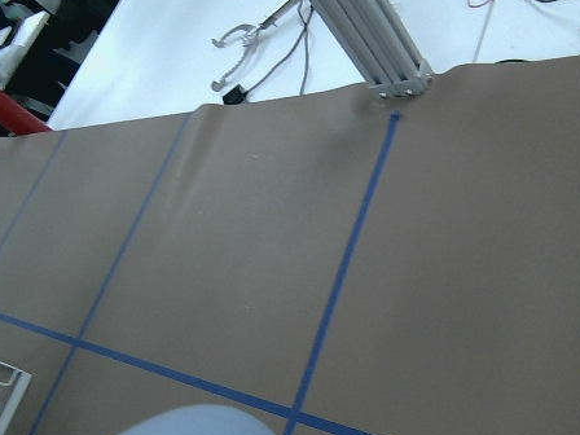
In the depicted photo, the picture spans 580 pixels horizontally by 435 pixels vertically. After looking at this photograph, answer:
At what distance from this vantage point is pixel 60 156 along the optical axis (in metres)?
1.138

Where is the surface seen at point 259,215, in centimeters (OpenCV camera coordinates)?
(-3.9, -0.2, 76.3)

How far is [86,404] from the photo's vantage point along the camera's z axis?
0.740 m

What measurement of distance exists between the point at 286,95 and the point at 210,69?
256 mm

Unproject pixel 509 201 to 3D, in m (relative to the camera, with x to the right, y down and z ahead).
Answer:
(0.211, -0.015, 0.585)

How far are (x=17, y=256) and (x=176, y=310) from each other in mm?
441

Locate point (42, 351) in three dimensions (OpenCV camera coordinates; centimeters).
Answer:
(-36.0, 19.4, 84.6)

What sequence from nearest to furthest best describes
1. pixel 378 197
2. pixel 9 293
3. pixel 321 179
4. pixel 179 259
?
pixel 378 197, pixel 321 179, pixel 179 259, pixel 9 293

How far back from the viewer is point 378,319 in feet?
1.935

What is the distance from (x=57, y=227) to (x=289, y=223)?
48.9 centimetres

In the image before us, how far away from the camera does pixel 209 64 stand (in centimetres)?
119.0

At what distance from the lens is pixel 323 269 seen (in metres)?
0.661

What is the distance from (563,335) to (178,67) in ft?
3.302

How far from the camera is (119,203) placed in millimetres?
944

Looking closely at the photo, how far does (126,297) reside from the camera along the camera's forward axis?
2.675ft

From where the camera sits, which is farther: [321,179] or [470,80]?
[321,179]

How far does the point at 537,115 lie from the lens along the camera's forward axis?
620 mm

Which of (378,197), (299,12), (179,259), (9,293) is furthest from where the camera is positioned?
(299,12)

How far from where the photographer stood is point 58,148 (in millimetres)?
1158

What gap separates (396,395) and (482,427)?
81 mm

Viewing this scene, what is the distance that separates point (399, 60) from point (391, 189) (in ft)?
0.465

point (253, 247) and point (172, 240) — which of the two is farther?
point (172, 240)

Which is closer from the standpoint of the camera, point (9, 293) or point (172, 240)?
point (172, 240)
